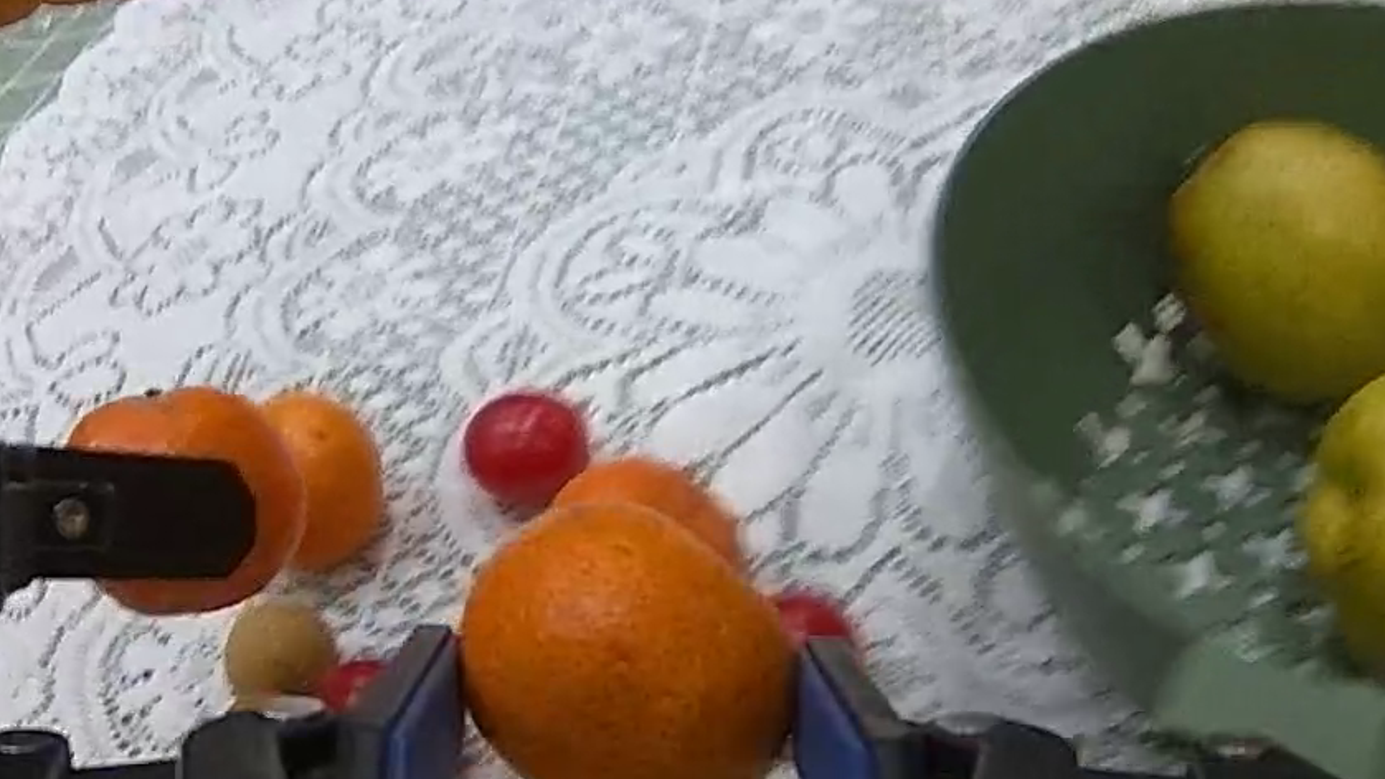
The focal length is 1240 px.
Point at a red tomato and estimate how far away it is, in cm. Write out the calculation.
Position in the image: (527, 439)
Opposite edges: (482, 487), (566, 403)
Apparent size = √((566 − 482)² + (487 − 403)²) = 119 px
Actual size ≈ 3.0 cm
Depth = focal length × actual size / apparent size = 1240 × 3.0 / 119 = 31.3 cm
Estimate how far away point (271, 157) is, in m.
0.493
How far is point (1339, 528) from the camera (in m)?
0.205
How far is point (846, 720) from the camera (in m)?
0.116
